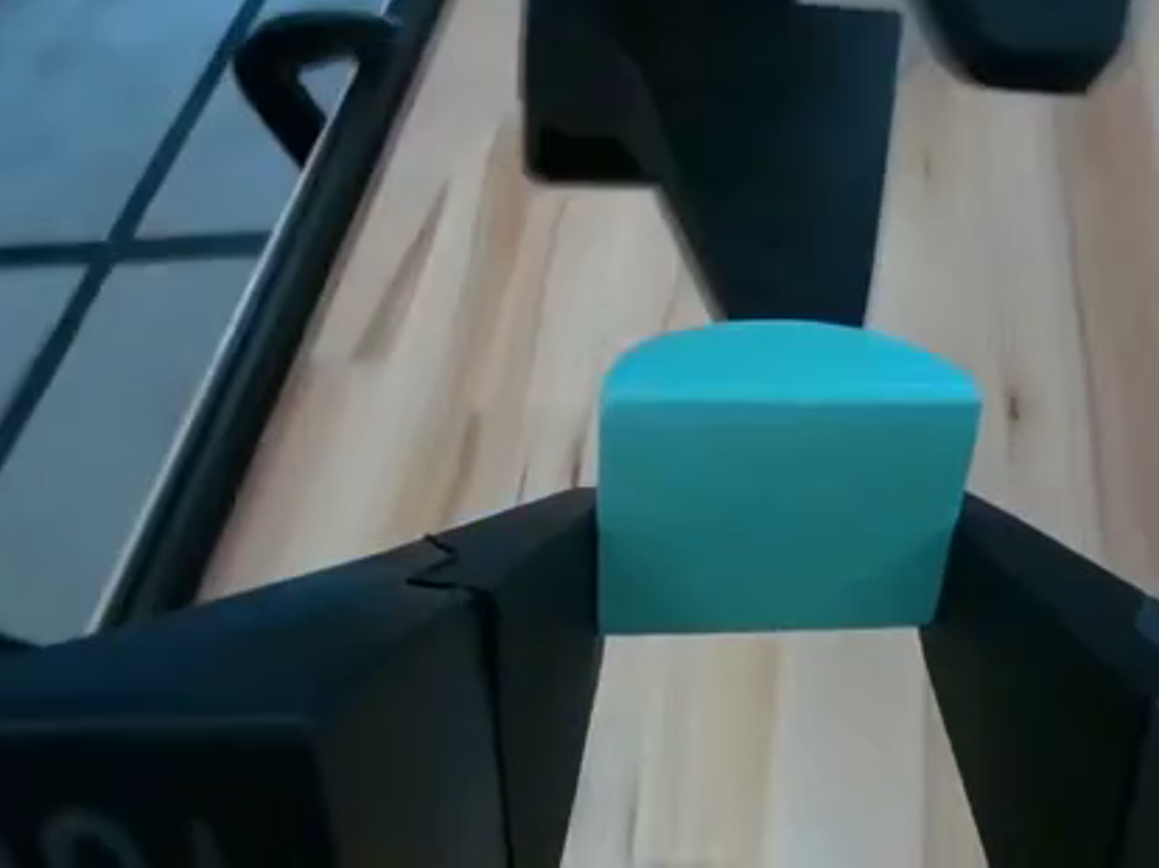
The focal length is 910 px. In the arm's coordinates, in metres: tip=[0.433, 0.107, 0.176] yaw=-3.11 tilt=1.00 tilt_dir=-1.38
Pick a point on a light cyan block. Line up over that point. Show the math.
Light cyan block: pixel (788, 477)
Spot straight below the gripper: (753, 530)
Error right in the image ≈ 0.007 m
Error up in the image ≈ -0.004 m
Image right, in the arm's axes = (cos(yaw), sin(yaw)) = (cos(-3.11), sin(-3.11)) = (-1.000, -0.032)
Image up, in the arm's axes = (-sin(yaw), cos(yaw)) = (0.032, -1.000)
Move = error right × image right + error up × image up = 0.007 × (-1.000, -0.032) + (-0.004) × (0.032, -1.000) = (-0.007, 0.004) m
Target = tip + move = (0.433, 0.107) + (-0.007, 0.004) = (0.426, 0.111) m
Distance to move = √((-0.007)² + 0.004²) = 0.008 m
Lined up before moving (within 0.02 m)? 0.008 < 0.02, so yes
